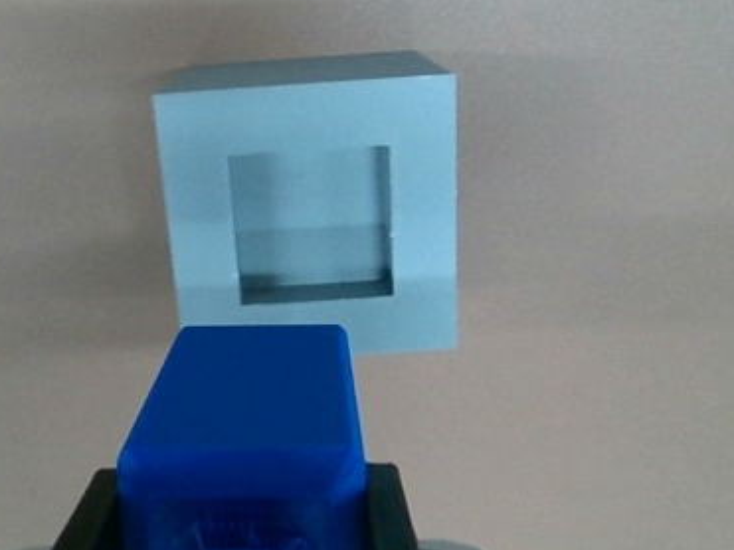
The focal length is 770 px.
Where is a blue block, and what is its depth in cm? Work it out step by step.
Position in the image: (240, 509)
Endpoints: (119, 506), (365, 506)
Apparent size = 365 − 119 = 246 px
Actual size ≈ 4.4 cm
Distance = focal length × actual size ÷ apparent size = 770 × 4.4 ÷ 246 = 13.8 cm
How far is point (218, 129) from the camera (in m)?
0.227
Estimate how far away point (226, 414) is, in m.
0.153
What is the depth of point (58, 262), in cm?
32.2
